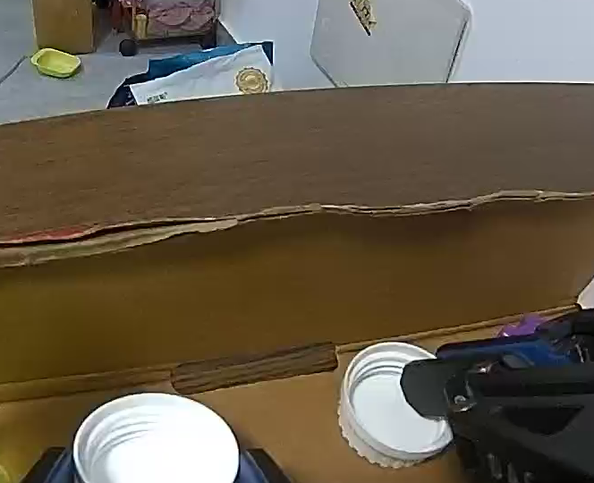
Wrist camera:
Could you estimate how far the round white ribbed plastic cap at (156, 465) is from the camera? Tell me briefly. The camera is 14.1 cm from the round white ribbed plastic cap at (156, 465).
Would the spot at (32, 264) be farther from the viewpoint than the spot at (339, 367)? no
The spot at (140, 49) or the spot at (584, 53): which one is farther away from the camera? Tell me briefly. I think the spot at (140, 49).
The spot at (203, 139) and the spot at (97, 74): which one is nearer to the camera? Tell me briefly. Pretty sure it's the spot at (203, 139).
